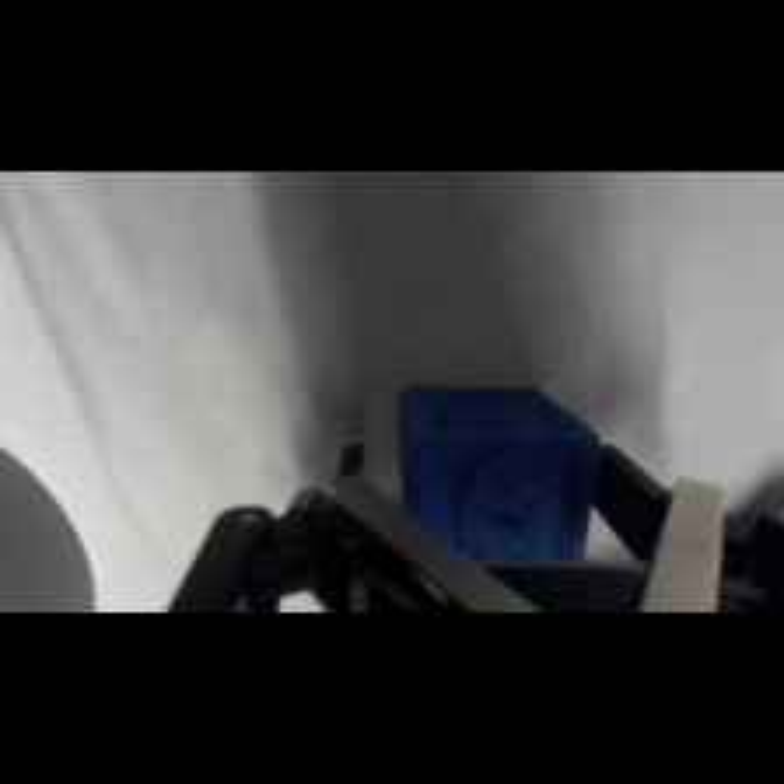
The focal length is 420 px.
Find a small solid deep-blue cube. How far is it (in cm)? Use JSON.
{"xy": [495, 474], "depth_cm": 12.9}
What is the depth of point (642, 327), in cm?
16.4
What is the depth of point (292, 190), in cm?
15.2
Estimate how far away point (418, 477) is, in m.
0.130
